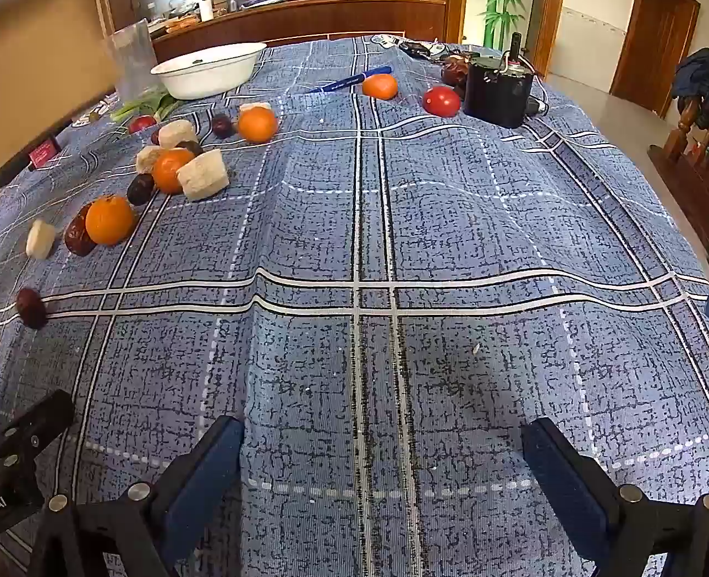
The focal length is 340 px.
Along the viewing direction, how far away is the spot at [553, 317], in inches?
4.8 in

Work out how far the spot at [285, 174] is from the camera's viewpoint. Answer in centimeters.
20.5 cm

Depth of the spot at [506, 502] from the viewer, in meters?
0.086 m

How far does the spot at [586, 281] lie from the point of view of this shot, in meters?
0.133 m

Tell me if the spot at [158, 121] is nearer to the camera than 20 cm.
No

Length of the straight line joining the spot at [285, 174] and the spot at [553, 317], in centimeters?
17.3 cm

